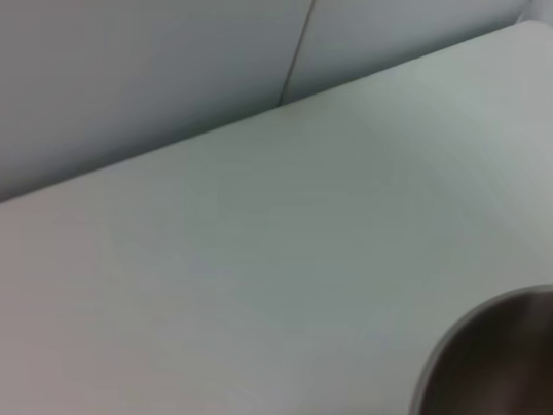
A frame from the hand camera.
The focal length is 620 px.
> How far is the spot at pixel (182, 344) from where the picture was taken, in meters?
0.316 meters
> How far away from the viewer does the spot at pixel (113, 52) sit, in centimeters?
34.3 centimeters
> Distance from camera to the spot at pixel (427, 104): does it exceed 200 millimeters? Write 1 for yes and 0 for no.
1
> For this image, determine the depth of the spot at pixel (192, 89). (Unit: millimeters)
414 millimeters
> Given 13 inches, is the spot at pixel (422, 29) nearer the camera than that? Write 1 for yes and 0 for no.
0
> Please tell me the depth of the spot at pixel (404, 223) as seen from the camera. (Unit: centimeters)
41.4 centimeters
